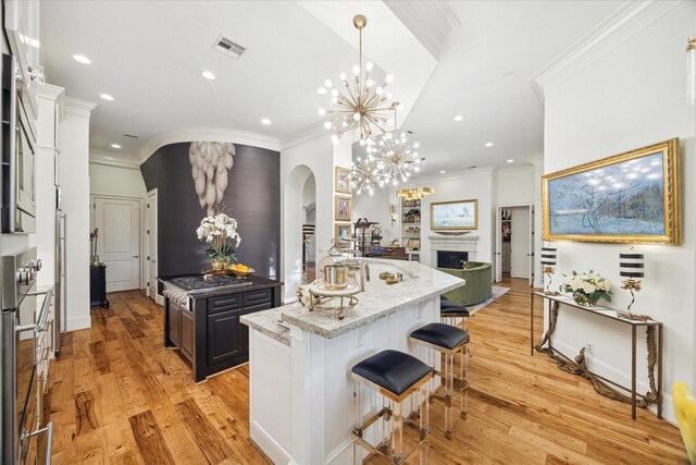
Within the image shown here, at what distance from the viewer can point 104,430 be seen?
206cm

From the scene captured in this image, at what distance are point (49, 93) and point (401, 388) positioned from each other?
4.79m

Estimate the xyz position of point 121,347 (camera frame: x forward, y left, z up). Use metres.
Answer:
(3.47, 2.86, -1.45)

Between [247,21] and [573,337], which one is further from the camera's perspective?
[573,337]

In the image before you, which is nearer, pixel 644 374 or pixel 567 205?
pixel 644 374

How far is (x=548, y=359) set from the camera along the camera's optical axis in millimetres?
3189

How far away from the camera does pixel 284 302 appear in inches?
221

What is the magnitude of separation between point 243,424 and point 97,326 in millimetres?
3732

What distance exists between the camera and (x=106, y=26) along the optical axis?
251cm

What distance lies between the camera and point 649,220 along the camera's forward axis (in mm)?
2279

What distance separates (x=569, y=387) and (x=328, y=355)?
259 cm

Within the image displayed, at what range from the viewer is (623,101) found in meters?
2.49

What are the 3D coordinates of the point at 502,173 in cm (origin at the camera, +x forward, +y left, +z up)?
(823, -462, 175)

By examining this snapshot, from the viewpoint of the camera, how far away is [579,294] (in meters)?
2.72

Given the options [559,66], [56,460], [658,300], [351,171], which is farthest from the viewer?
[351,171]

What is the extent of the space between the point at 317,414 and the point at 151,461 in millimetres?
1235

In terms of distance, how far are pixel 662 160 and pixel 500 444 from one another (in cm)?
249

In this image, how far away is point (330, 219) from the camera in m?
4.87

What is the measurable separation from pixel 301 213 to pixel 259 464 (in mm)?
4671

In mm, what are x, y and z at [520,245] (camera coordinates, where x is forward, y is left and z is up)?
(8852, -5534, -419)

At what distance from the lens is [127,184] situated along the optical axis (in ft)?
22.1

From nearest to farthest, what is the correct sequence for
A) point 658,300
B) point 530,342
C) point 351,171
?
point 658,300
point 530,342
point 351,171

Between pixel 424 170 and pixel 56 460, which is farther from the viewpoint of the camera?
pixel 424 170
